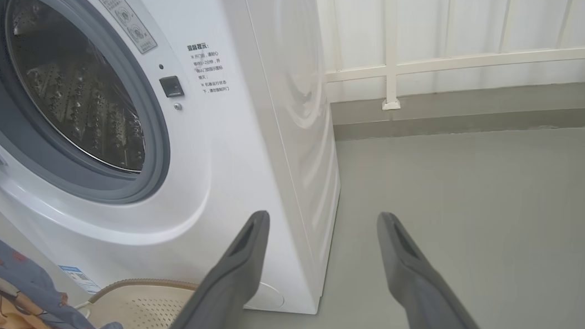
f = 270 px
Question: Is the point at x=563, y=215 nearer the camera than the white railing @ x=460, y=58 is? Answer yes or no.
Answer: yes

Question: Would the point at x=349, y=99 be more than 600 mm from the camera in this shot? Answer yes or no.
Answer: yes

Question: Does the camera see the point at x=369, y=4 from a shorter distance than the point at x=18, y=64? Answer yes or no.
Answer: no

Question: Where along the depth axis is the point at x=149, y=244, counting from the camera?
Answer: 479 mm, roughly.

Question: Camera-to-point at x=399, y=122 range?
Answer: About 1063 mm from the camera.

